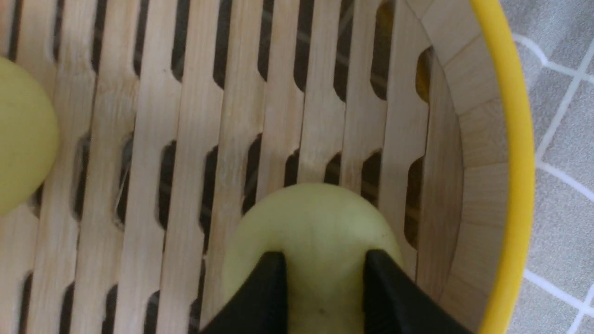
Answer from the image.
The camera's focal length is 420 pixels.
between pixel (361,269) and pixel (22,296) which is further from camera
Answer in JSON.
=> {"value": "pixel (22,296)"}
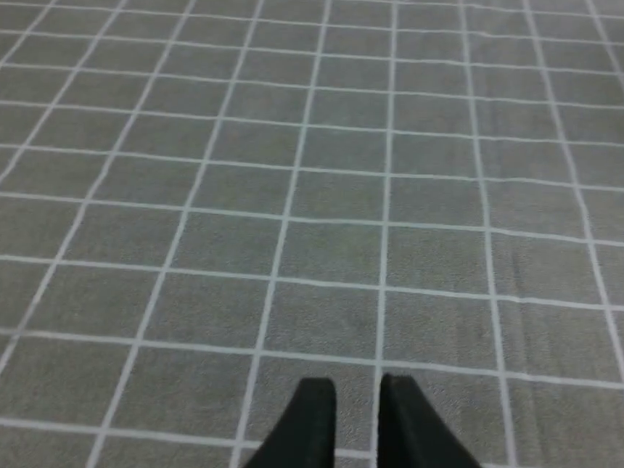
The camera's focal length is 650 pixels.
between pixel (71,160) and pixel (203,407) which is further from camera
Answer in JSON.
=> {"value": "pixel (71,160)"}
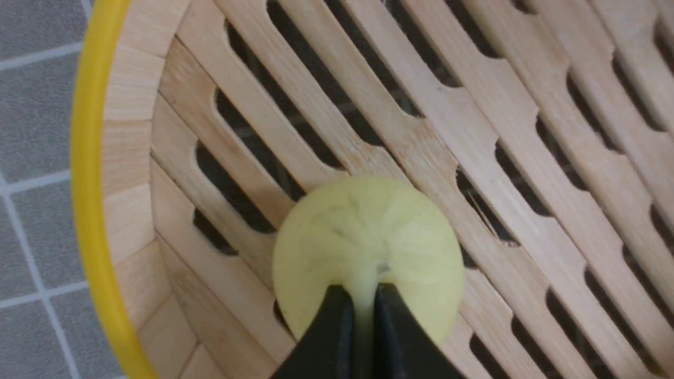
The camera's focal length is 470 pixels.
between pixel (237,238) and pixel (341,256) which is further from camera
Answer in JSON.
=> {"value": "pixel (237,238)"}
